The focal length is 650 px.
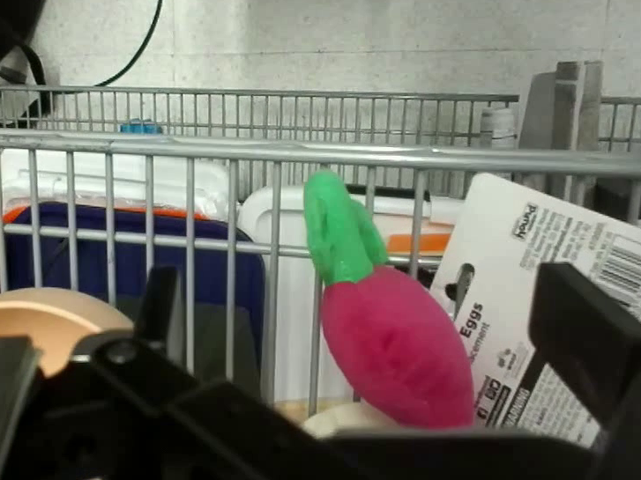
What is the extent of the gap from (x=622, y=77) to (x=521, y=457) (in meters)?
0.936

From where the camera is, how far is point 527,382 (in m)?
0.258

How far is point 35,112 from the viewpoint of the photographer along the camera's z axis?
1.000 meters

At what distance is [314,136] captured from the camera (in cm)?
90.7

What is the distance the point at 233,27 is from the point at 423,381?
835 millimetres

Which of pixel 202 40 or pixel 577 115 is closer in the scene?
pixel 577 115

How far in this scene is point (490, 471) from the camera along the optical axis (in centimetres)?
9.2

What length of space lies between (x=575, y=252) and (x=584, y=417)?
5.9cm

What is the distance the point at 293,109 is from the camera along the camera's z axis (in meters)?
0.915

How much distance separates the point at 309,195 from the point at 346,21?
75.2cm

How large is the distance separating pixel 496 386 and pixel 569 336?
117 mm

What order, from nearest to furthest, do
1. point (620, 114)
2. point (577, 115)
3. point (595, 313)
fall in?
point (595, 313)
point (577, 115)
point (620, 114)

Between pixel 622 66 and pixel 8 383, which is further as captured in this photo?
pixel 622 66

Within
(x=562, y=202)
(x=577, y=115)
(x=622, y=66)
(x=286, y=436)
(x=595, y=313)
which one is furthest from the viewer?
(x=622, y=66)

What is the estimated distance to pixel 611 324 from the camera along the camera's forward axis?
13.6cm

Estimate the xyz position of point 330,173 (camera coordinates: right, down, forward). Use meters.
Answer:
(0.003, -0.026, 0.255)

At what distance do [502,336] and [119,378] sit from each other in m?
0.188

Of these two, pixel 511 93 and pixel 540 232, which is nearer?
pixel 540 232

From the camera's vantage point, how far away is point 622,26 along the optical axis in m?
0.902

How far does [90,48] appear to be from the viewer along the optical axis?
39.07 inches

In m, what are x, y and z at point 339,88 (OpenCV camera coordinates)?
(0.026, -0.225, 0.962)

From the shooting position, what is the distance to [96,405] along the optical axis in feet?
0.345

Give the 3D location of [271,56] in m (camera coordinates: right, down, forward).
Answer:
(-0.075, -0.276, 0.963)
